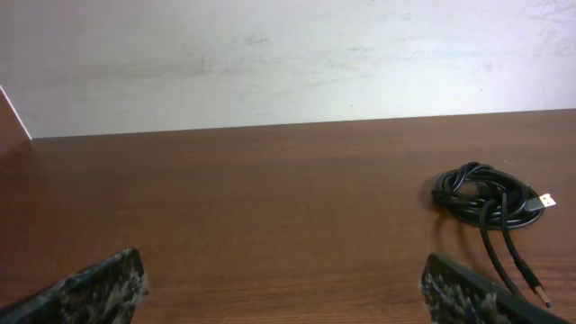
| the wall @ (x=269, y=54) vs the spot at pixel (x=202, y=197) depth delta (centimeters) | 13.8 |
